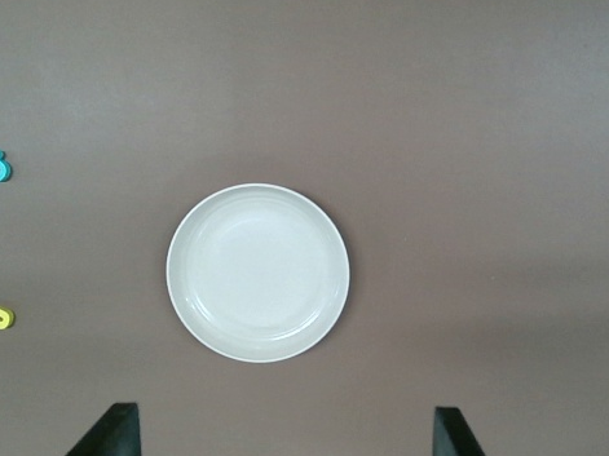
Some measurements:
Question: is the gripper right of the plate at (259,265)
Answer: yes

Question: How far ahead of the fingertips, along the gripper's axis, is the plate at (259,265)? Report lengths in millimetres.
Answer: I'd say 396 millimetres.

